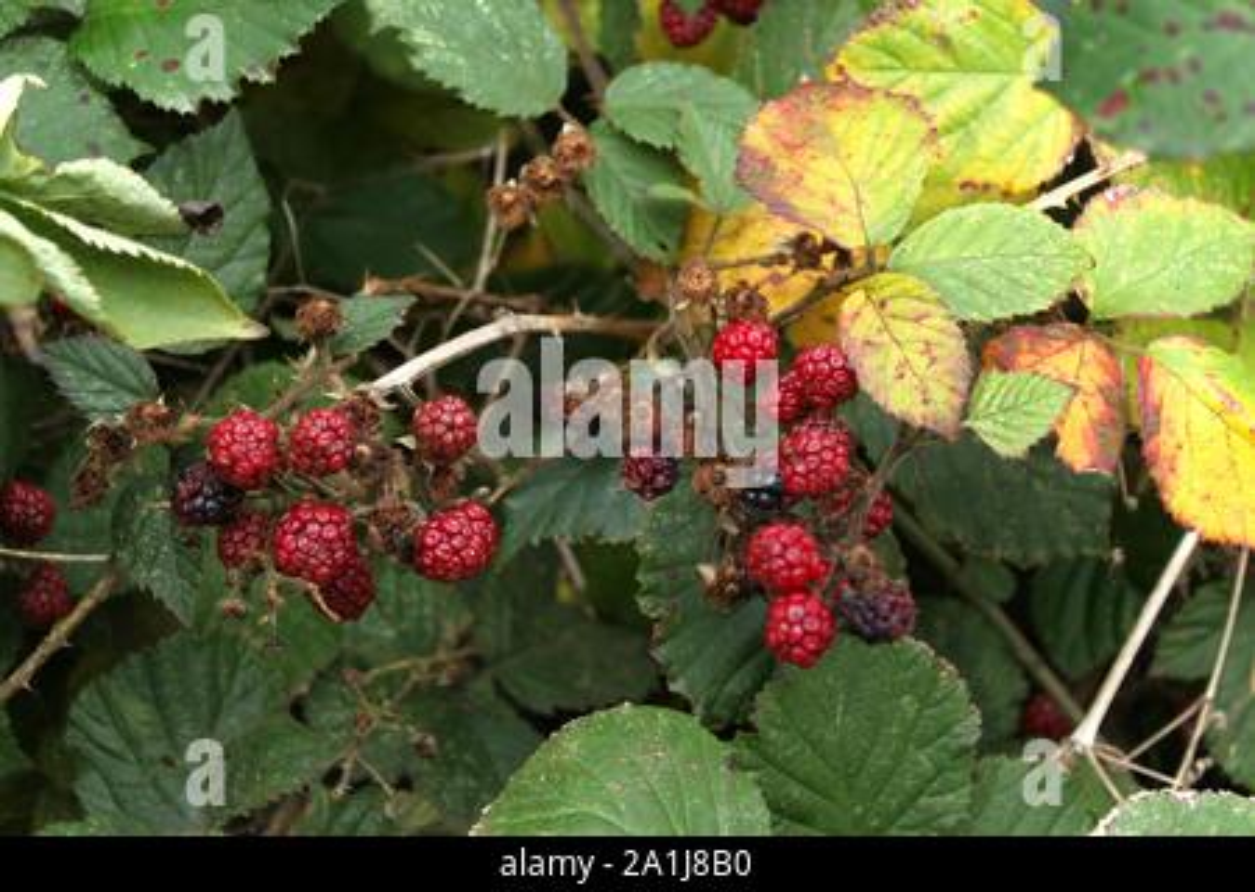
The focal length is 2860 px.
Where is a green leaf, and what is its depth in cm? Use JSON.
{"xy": [628, 781], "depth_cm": 48.1}
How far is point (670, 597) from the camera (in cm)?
49.9
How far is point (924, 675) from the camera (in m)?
0.49
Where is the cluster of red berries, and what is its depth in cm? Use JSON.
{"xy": [812, 508], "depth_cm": 48.7}
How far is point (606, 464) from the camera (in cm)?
53.1
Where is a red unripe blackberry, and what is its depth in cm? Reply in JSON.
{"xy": [455, 542], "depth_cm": 46.6}
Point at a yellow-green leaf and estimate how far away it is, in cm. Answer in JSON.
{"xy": [838, 160], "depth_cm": 49.6}
